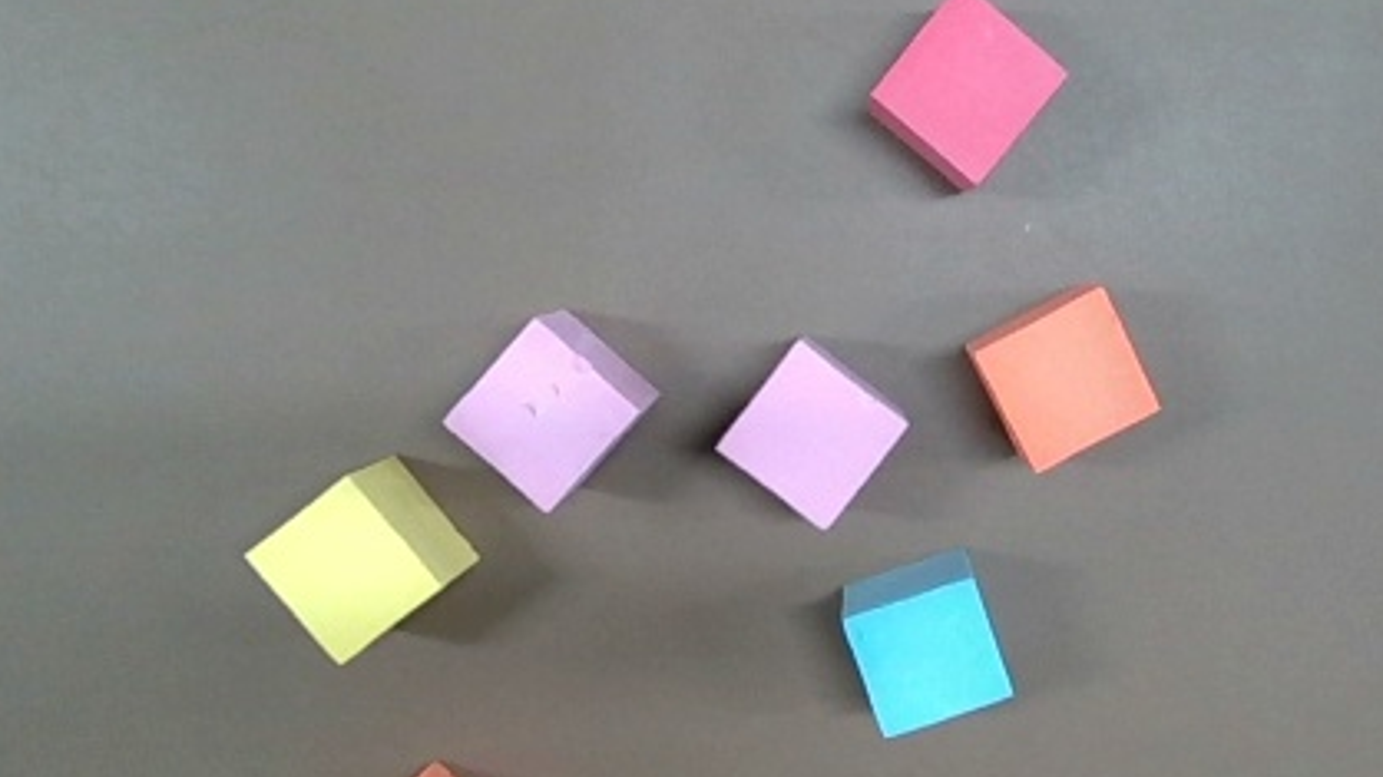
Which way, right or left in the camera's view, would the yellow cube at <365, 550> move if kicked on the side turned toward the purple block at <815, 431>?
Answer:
Left.
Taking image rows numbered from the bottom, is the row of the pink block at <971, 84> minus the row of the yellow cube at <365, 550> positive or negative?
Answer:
Positive.
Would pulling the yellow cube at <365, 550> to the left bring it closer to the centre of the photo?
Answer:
No.
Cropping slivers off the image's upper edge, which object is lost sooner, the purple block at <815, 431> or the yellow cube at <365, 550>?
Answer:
The purple block.
